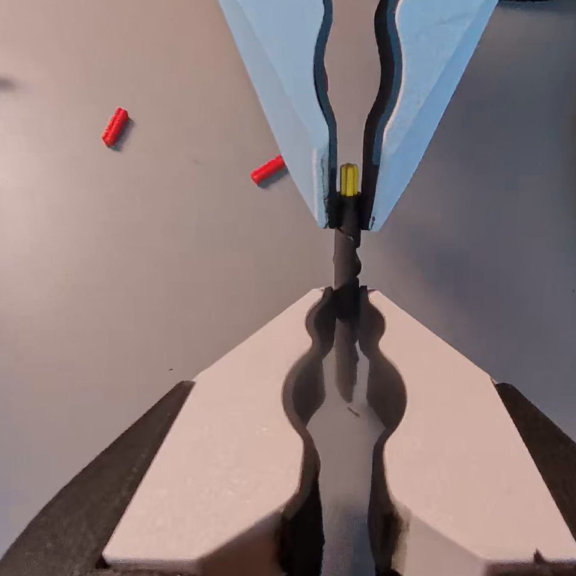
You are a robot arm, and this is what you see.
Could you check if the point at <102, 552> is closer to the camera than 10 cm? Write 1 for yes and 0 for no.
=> 1
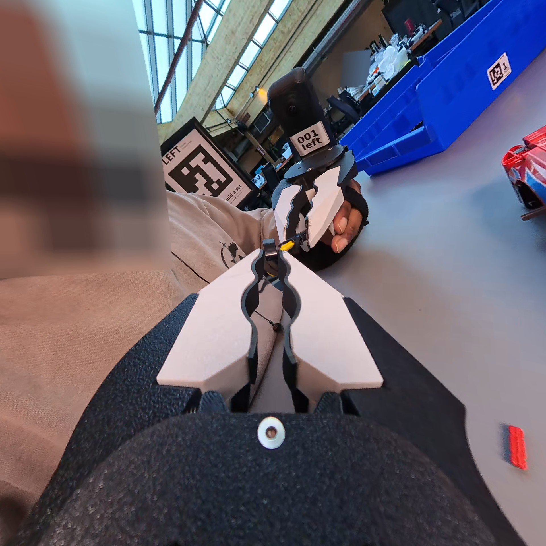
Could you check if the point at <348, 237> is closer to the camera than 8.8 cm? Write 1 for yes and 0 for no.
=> 0
